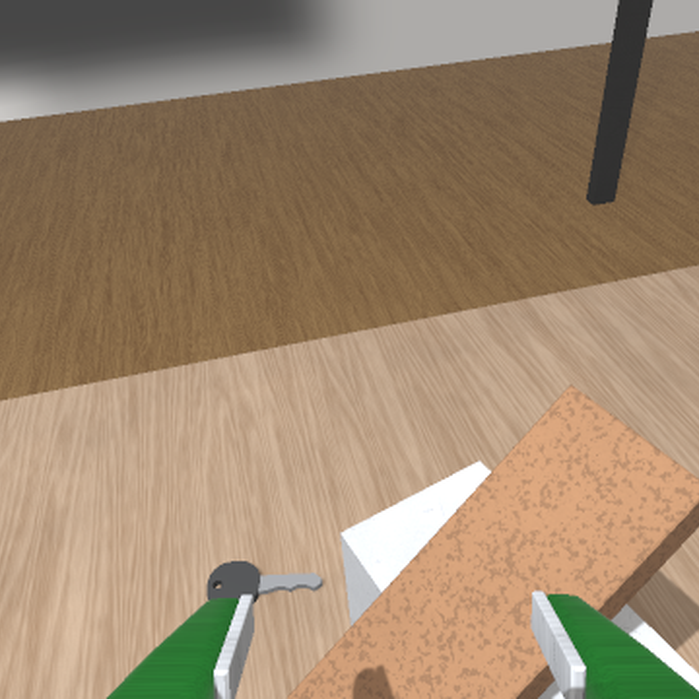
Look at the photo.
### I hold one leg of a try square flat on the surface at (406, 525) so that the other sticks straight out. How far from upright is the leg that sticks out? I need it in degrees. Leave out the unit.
0

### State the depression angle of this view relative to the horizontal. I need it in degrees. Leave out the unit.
37

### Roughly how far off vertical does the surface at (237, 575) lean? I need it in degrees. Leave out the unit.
90

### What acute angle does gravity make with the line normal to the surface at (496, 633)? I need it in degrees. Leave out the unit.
37

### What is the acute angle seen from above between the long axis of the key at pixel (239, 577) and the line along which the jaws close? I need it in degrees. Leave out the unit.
1

